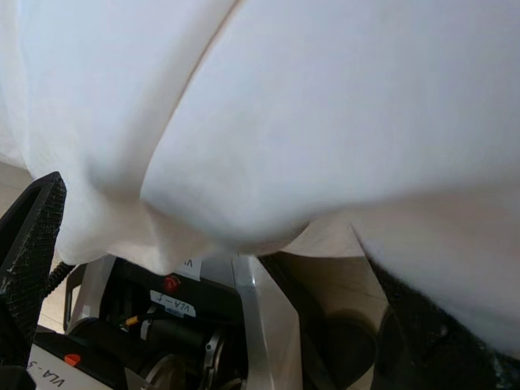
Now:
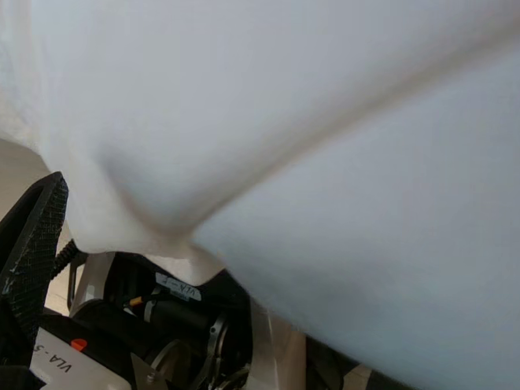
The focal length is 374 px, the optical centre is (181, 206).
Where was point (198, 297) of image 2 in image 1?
[193, 313]
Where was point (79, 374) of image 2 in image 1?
[72, 387]
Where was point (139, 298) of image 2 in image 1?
[135, 318]
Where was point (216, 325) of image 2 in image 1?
[211, 342]
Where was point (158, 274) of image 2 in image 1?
[152, 292]
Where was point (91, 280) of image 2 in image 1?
[87, 301]
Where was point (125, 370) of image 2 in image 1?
[119, 384]
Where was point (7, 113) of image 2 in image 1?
[0, 132]
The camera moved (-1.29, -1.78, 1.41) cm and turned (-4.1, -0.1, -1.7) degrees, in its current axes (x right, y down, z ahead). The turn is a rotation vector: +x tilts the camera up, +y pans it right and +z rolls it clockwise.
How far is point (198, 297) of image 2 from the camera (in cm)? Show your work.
Same point in image 1: (193, 313)
Lens distortion: small
With the camera's turn undone = (193, 313) rotated by (4.1, 0.1, 1.7) degrees = (191, 285)
Disparity in y = 285 − 297 = -12 px
Pixels from centre = 285 − 206 = 79 px
Depth = (focal length × move down − pixels from centre × move ahead) ÷ disparity = (374 × (-1.78) − 79 × 1.41) ÷ (-12) = (-665.72 − 111.39) ÷ (-12) = -777.11 ÷ (-12) = 64.8 cm
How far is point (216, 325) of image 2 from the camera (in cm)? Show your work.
Same point in image 1: (211, 342)
Lens distortion: small
With the camera's turn undone = (211, 342) rotated by (4.1, 0.1, 1.7) degrees = (207, 313)
Disparity in y = 313 − 325 = -12 px
Pixels from centre = 313 − 206 = 107 px
Depth = (focal length × move down − pixels from centre × move ahead) ÷ disparity = (374 × (-1.78) − 107 × 1.41) ÷ (-12) = (-665.72 − 150.87) ÷ (-12) = -816.59 ÷ (-12) = 68.0 cm
